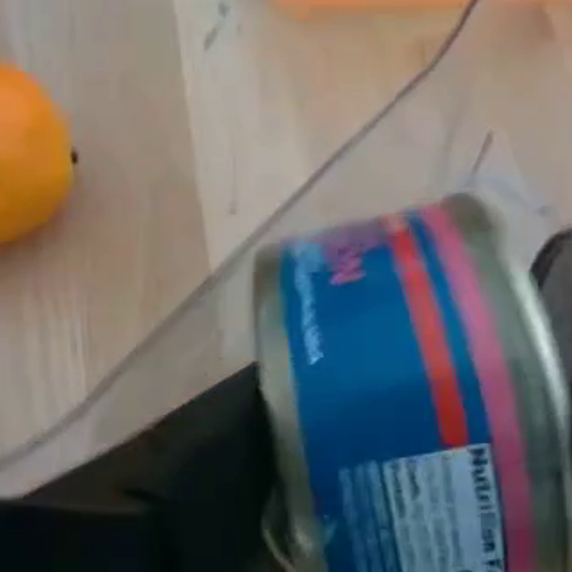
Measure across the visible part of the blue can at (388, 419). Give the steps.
Physical size ≈ 4.4 cm
Edge pixels: (274, 441), (568, 385)
Apparent size = sqrt((568 - 274)^2 + (441 - 385)^2) = 299 px
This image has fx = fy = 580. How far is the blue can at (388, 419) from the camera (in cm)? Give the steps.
Depth = focal length * physical size / apparent size = 580 * 4.4 / 299 = 8.5 cm
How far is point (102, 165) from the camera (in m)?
0.235
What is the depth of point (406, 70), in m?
0.279
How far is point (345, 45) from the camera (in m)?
0.280
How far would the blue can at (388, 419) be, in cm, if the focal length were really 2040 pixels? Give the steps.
Depth = focal length * physical size / apparent size = 2040 * 4.4 / 299 = 30.0 cm
